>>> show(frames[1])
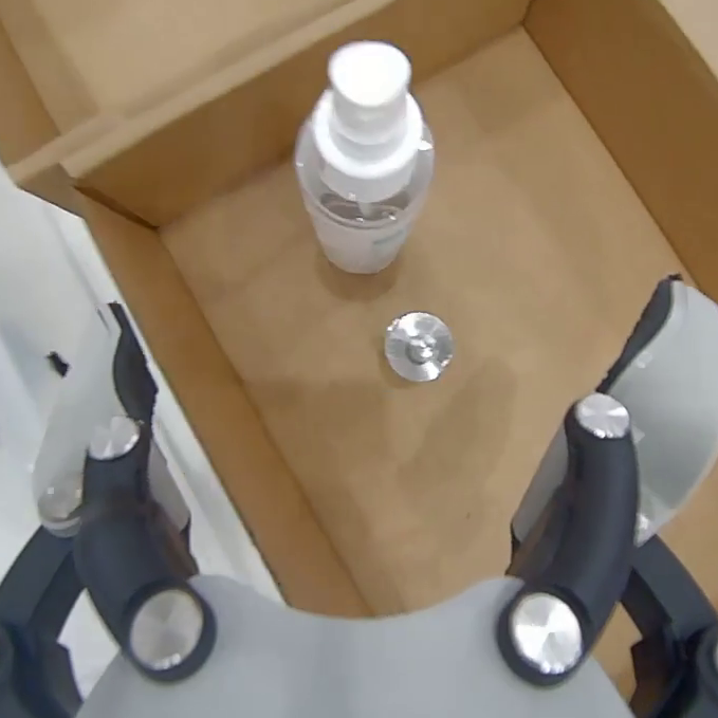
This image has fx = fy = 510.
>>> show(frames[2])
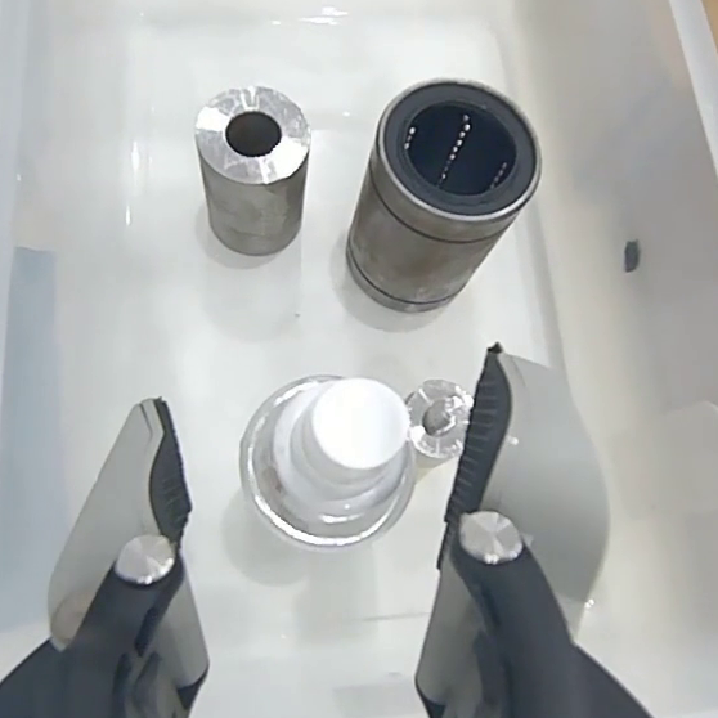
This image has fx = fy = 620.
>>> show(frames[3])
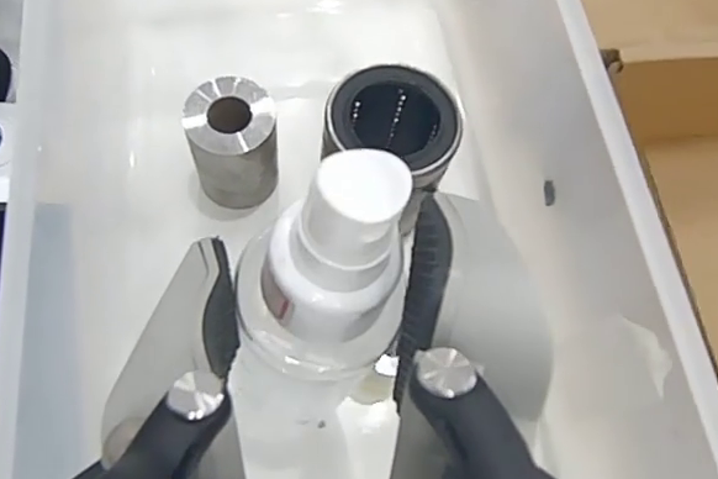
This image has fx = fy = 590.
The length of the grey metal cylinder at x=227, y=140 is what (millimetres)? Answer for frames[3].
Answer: 59 mm
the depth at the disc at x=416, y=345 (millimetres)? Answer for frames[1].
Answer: 220 mm
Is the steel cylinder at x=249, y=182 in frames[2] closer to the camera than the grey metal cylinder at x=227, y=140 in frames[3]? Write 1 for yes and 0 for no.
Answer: 1
